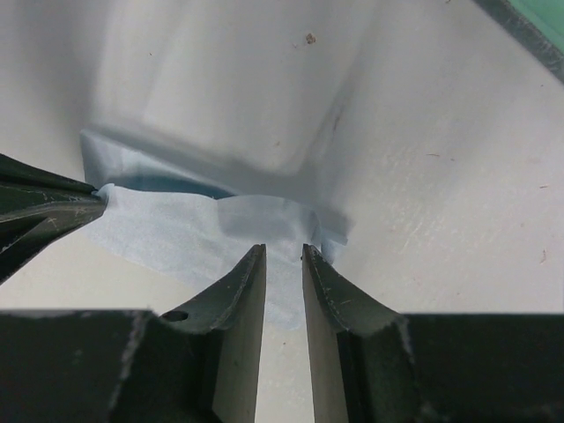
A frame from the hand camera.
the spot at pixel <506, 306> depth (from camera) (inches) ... 7
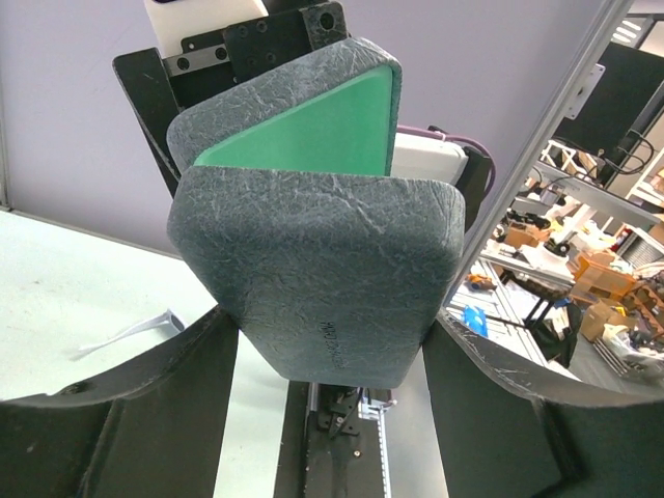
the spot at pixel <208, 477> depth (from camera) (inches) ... 4
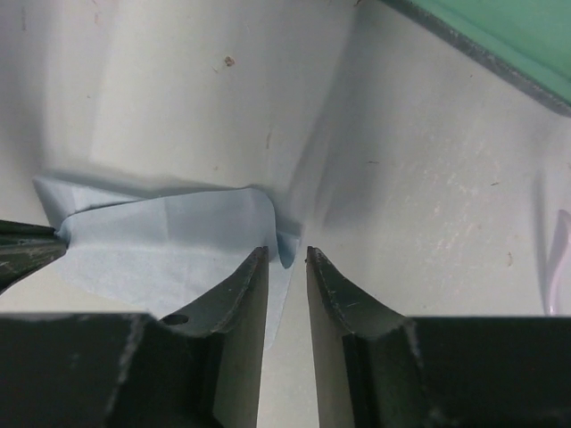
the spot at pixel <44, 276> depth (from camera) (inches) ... 8
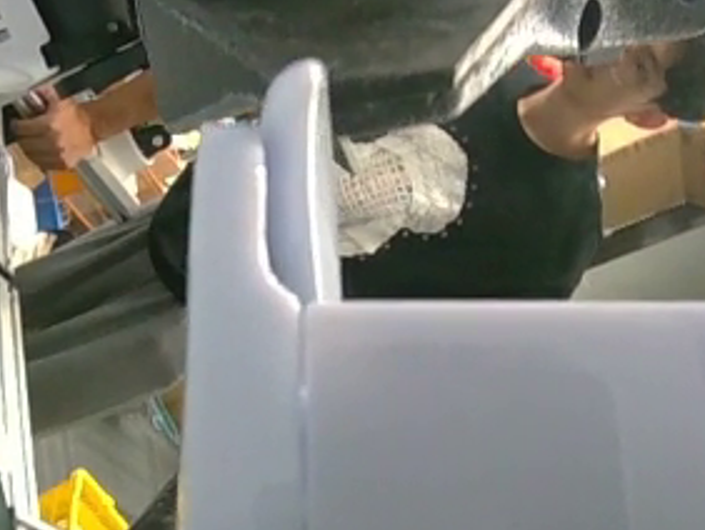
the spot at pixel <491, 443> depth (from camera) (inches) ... 3
